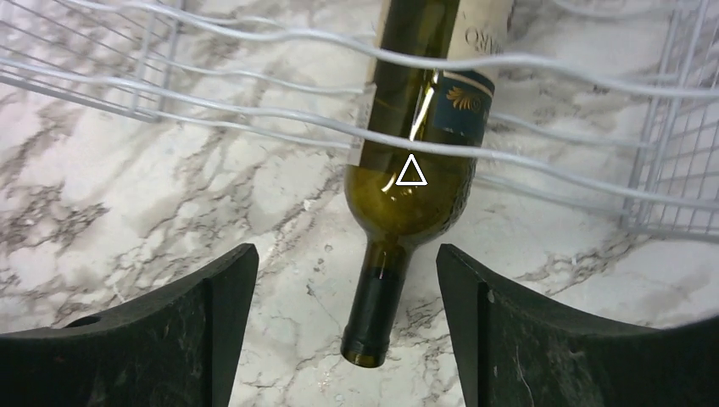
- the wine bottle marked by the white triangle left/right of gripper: right
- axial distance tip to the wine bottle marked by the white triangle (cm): 5.0
